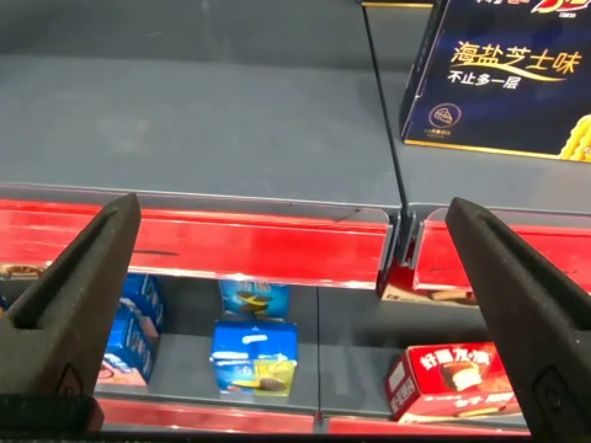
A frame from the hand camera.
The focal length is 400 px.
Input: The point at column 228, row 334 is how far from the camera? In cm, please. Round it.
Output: 47 centimeters
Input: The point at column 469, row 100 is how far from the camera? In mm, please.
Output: 229 millimeters
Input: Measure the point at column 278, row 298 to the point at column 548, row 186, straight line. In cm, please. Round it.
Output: 41 centimeters
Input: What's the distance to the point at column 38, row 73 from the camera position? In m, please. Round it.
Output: 0.29 meters
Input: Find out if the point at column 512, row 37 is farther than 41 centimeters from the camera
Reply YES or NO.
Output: NO
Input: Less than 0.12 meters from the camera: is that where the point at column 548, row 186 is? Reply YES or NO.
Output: NO
